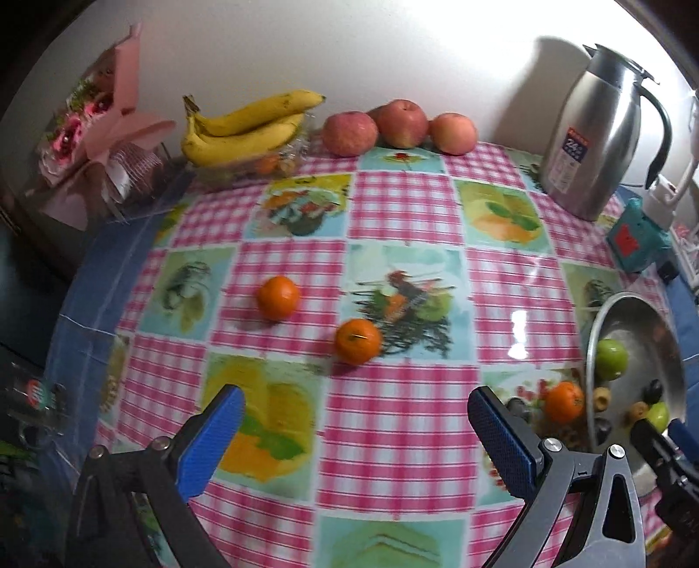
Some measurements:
how far away is pixel (461, 214) from the camera in this shot
No need to be exact. -> 28 centimeters
Find the distance between pixel (259, 449) and the camera. No need to be exact. -> 19 centimeters
ok so pixel (559, 329) and pixel (160, 147), which one is further away from the camera in this shot -> pixel (160, 147)
Which has the larger depth value, pixel (547, 407) or pixel (329, 253)? -> pixel (329, 253)
Can you tell how far pixel (493, 271) is from the camera? No need to be exact. -> 24 centimeters
What is the Euclidean distance between pixel (329, 253) and pixel (259, 449)? No need to be exact. -> 20 centimeters
I'd like to know the distance between pixel (559, 329) and pixel (461, 214). No need to be exact. -> 17 centimeters
How long would a straight line from pixel (493, 271) to pixel (547, 407) be? No need to be exact. -> 14 centimeters
